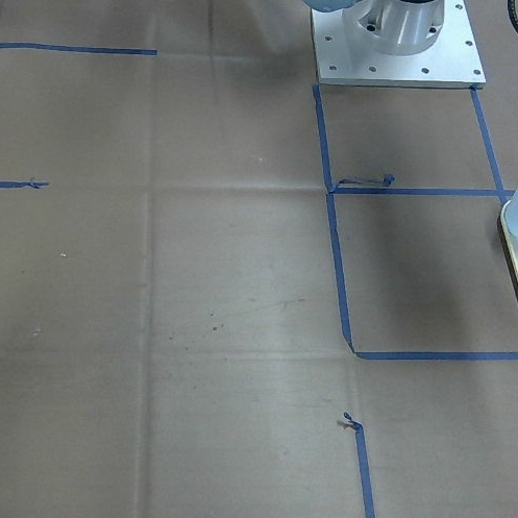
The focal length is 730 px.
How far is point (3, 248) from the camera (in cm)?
91.3
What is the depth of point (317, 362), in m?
0.861
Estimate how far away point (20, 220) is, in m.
0.939
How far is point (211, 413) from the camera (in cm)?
82.5
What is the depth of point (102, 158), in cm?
99.2
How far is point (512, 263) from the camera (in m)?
0.937
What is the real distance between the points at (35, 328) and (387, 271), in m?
0.444
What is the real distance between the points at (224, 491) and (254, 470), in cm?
4.1
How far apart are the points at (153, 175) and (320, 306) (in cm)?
28.5
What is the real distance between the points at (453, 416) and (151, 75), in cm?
62.6
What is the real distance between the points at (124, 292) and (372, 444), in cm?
34.1
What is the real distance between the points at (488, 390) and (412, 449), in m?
0.123
